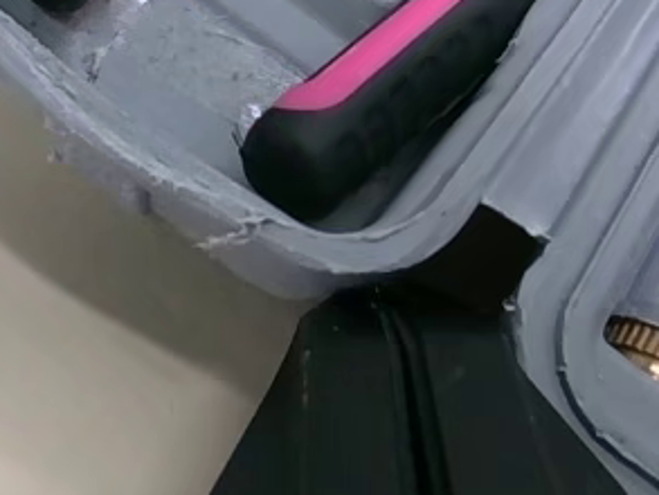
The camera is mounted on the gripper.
### Depth reading at the spot at pixel (309, 352)?
79 millimeters.

### I need the actual distance from the spot at pixel (300, 68) to the spot at pixel (558, 70), not the on-screen one.
29 millimeters.

### What's the camera's distance to the spot at pixel (383, 403)?
70 millimeters.

### What's the camera depth reading for the spot at pixel (381, 138)?
91 millimeters.

### Tell me the distance between the camera and the spot at pixel (19, 478).
89 millimeters.

### Report the depth value at the spot at pixel (558, 70).
94 millimeters.

